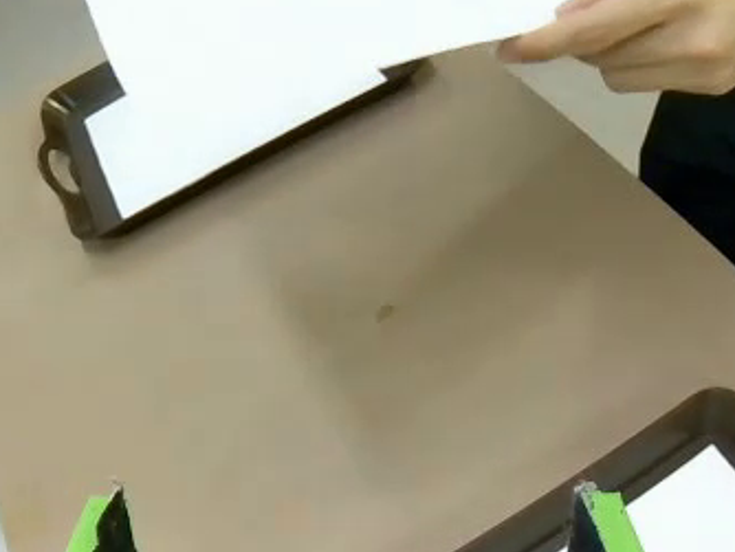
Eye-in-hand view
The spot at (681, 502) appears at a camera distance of 19 in.
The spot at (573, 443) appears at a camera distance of 20 in.
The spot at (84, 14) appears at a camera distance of 118 in.
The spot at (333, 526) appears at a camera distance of 21 in.
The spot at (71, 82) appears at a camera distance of 35 in.
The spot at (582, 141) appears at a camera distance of 27 in.
